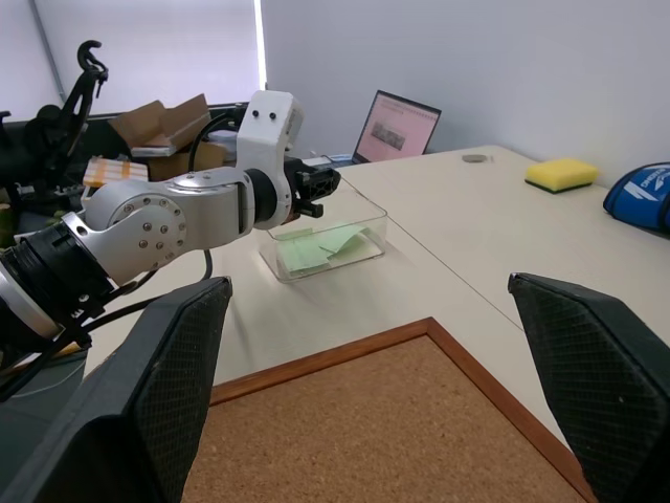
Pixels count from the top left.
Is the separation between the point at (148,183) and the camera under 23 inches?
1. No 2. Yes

2. Yes

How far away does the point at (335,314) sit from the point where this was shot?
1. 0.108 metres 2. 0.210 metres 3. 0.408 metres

3. 0.408 metres

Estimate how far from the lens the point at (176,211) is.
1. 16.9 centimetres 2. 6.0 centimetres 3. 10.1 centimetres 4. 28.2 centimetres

4. 28.2 centimetres

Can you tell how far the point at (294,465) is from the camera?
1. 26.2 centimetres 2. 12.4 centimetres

1. 26.2 centimetres

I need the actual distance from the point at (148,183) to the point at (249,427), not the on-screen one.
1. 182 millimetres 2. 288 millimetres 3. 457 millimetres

1. 182 millimetres

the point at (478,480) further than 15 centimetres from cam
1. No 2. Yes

2. Yes

